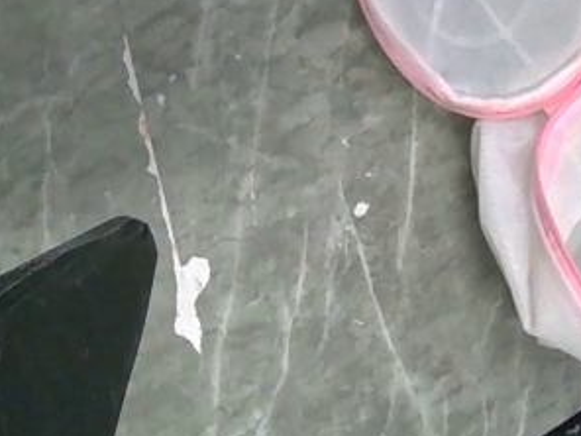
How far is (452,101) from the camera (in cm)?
35.6

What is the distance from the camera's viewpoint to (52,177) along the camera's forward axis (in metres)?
0.291

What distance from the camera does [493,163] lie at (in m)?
0.362

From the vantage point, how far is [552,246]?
13.33 inches

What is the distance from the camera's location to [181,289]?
0.315m

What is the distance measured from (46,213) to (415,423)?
17.8cm

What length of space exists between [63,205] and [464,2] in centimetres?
20.7

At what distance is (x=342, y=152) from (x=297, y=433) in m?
0.112

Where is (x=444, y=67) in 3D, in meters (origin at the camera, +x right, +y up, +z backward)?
(0.068, 0.066, -0.363)

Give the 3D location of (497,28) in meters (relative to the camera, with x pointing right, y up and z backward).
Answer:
(0.098, 0.090, -0.387)

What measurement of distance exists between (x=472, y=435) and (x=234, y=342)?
130 millimetres

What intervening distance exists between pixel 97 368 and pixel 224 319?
19.1 centimetres

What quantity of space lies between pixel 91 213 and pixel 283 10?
0.111 meters

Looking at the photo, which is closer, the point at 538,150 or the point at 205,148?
the point at 205,148

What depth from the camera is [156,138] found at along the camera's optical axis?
31.1cm

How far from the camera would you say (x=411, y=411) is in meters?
0.368

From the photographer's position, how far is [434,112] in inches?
15.00

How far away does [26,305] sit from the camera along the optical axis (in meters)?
0.109

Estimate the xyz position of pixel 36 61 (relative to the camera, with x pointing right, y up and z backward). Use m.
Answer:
(-0.082, 0.052, -0.289)
